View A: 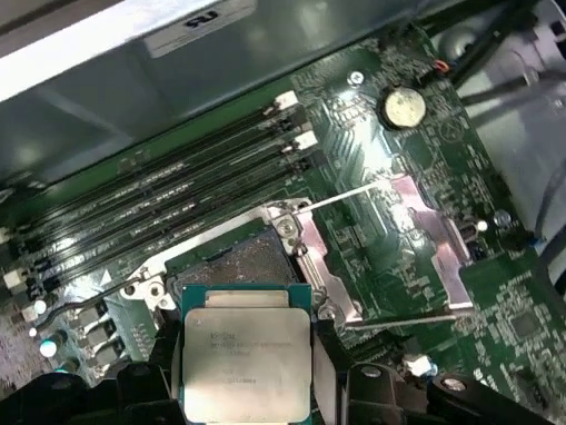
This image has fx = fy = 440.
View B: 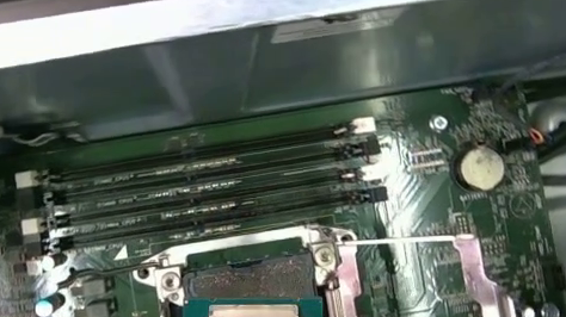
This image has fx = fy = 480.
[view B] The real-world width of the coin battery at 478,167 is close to two centimetres.
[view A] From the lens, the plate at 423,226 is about seventeen centimetres away.
